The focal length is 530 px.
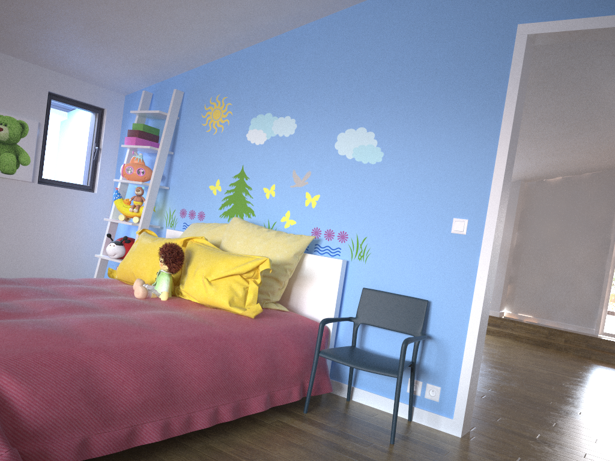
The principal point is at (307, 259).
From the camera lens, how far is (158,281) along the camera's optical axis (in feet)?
9.53

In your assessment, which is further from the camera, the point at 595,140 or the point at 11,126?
the point at 595,140

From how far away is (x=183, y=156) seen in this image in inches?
159

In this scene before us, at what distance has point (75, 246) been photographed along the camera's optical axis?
4.29 metres

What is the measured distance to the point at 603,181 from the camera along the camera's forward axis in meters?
8.20

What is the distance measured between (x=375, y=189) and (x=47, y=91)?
259cm

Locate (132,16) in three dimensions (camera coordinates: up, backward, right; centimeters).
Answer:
(149, -325, -107)

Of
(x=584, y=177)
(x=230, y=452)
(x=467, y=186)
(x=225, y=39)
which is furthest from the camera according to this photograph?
(x=584, y=177)

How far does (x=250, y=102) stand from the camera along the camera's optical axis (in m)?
3.67

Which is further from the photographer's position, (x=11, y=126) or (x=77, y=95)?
(x=77, y=95)

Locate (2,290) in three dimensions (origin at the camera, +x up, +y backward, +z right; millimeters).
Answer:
(-143, -2445, -1401)

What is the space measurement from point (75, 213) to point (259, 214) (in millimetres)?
1663

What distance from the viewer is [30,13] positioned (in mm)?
3163

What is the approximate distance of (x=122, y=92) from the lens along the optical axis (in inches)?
172

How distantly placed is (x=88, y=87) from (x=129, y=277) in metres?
1.84

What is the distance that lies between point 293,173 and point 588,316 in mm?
6704

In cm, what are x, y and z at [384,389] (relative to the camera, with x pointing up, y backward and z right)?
(-74, -302, 44)

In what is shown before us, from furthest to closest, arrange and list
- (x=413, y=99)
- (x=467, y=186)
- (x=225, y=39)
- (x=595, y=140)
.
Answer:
(x=595, y=140)
(x=225, y=39)
(x=413, y=99)
(x=467, y=186)

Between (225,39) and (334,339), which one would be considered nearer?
(334,339)

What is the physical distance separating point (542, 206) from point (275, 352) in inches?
289

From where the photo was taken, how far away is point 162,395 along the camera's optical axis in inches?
79.6

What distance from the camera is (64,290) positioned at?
106 inches

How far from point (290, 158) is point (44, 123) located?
1963 millimetres
